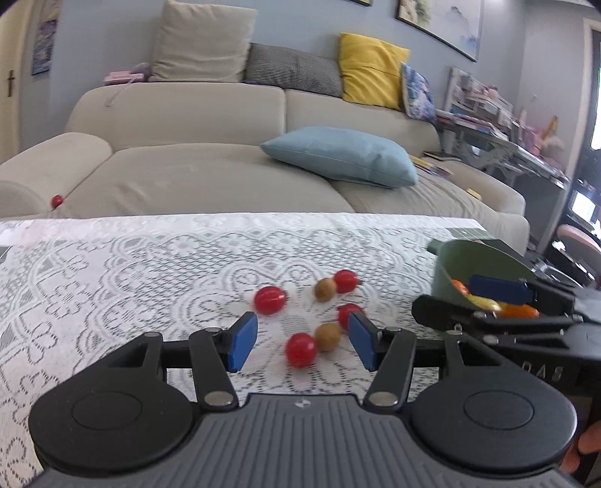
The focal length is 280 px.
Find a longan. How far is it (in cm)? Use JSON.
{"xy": [328, 337], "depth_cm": 25.0}
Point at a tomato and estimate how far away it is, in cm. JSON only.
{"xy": [301, 349], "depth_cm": 22.9}
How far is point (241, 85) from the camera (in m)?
1.055
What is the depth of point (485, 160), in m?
1.392
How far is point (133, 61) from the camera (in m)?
0.896
